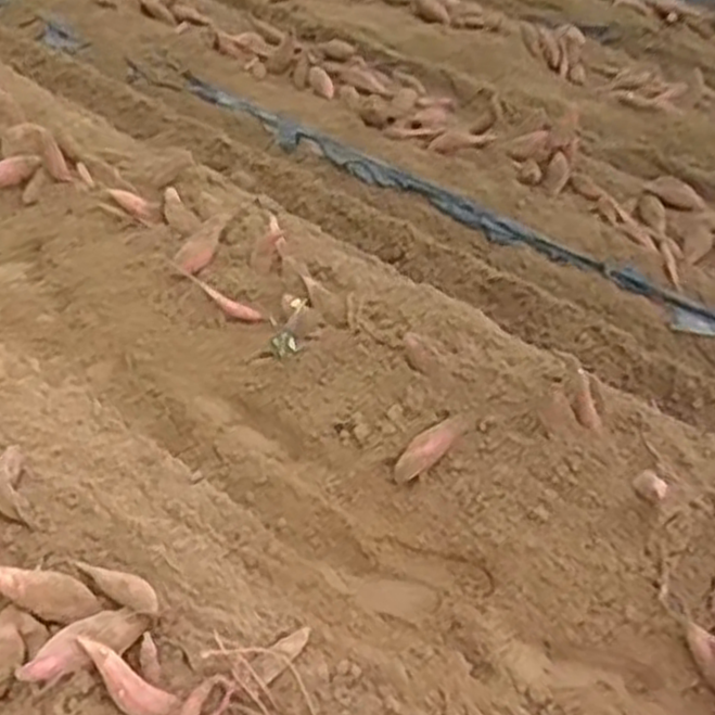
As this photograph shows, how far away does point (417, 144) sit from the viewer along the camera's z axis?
2.72m

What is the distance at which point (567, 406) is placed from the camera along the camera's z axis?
1805 millimetres

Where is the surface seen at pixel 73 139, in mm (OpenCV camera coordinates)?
(-828, -635, 2514)

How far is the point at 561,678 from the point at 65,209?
174.8 cm

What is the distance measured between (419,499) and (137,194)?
118.8cm

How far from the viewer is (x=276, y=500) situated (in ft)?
5.90

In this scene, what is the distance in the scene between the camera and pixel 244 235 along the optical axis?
218.9cm

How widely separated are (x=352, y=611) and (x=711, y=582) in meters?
0.70

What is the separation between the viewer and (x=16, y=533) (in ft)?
5.08

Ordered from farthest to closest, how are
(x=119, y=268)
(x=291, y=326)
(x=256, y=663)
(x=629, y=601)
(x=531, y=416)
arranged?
(x=119, y=268), (x=291, y=326), (x=531, y=416), (x=629, y=601), (x=256, y=663)

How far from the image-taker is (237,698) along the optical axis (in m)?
1.33

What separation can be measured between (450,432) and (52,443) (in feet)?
2.73

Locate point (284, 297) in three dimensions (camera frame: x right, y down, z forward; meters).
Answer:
(-0.177, -0.145, 2.093)

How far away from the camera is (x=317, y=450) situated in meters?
1.89

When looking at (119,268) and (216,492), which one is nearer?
(216,492)

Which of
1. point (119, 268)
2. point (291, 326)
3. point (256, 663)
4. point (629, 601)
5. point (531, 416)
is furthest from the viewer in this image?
point (119, 268)

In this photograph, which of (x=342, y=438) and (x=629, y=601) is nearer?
(x=629, y=601)

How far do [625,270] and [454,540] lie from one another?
105.4 centimetres

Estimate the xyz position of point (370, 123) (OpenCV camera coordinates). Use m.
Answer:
(0.042, -0.753, 2.775)

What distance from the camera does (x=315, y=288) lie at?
2.13 metres

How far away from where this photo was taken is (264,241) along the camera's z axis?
2.18m

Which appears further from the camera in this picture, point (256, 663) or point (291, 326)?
point (291, 326)

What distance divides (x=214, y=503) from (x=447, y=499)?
0.49 m
